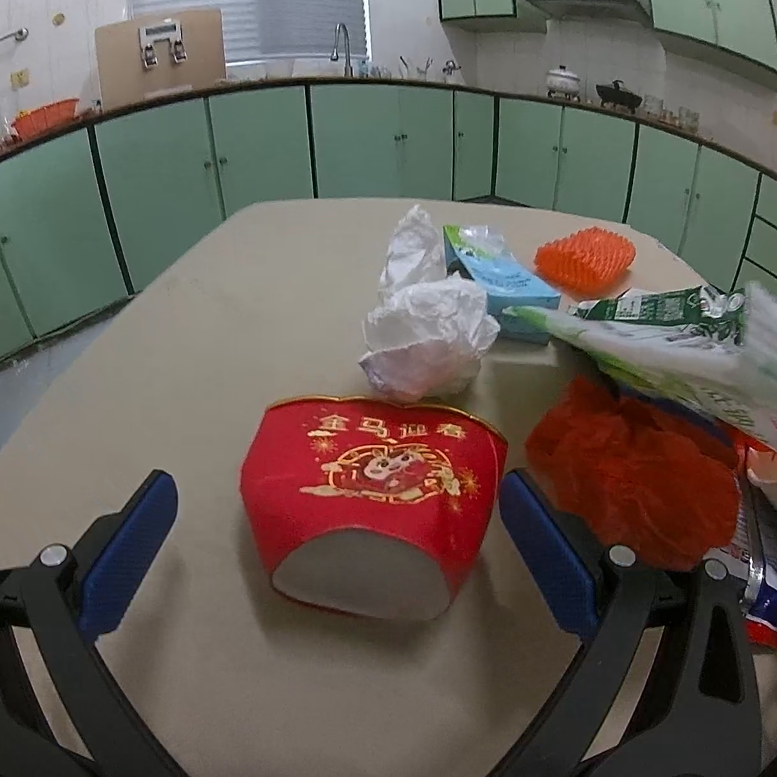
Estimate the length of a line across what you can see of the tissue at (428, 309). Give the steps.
True size ≈ 5.0 cm
Edges: (378, 293), (498, 333)
Apparent size = √((498 − 378)² + (333 − 293)²) = 126 px
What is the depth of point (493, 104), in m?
1.887
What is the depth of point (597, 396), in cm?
13.7
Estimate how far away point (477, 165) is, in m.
2.073
